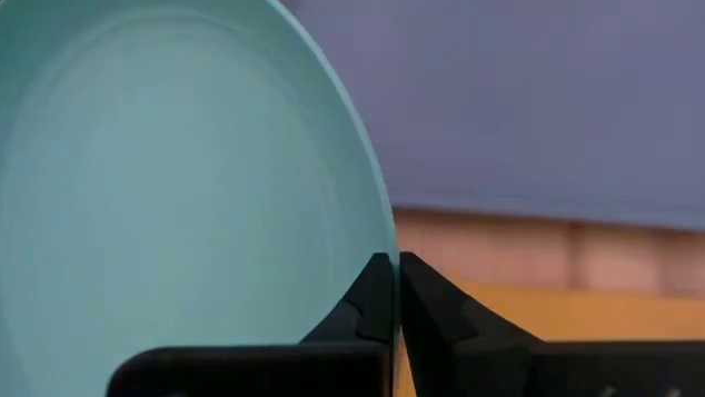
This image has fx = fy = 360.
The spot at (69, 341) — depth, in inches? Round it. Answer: ~6 inches
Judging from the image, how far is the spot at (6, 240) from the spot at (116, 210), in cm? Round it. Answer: ~6 centimeters
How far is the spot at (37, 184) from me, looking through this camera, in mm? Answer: ~166 millimeters
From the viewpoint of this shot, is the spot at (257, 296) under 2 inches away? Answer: nope
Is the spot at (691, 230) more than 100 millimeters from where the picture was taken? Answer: yep
